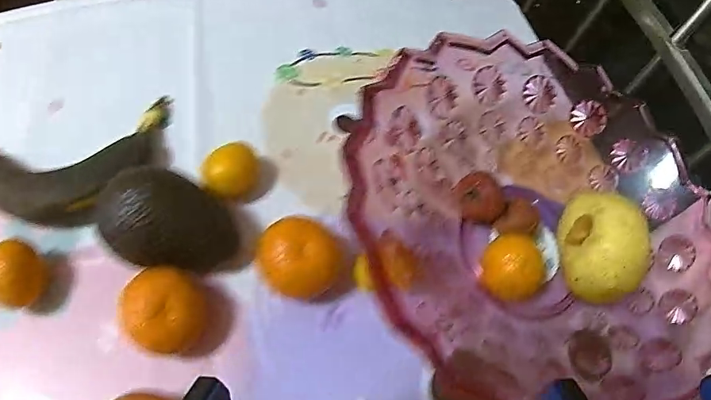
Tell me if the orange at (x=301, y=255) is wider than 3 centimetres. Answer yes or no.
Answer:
Yes.
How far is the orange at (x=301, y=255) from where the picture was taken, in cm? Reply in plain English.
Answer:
I'd say 25.2 centimetres.
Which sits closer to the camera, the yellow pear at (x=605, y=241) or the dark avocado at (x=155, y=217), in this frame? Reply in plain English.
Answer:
That's the dark avocado.
